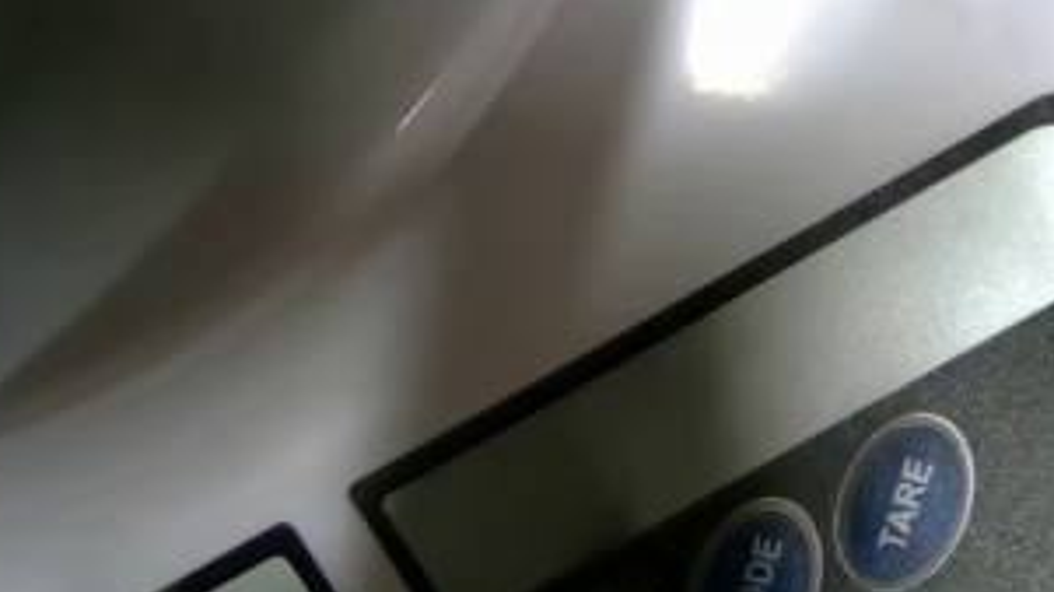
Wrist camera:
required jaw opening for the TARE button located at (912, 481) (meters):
0.011
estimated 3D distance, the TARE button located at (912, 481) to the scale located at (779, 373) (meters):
0.015
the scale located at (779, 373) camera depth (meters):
0.092
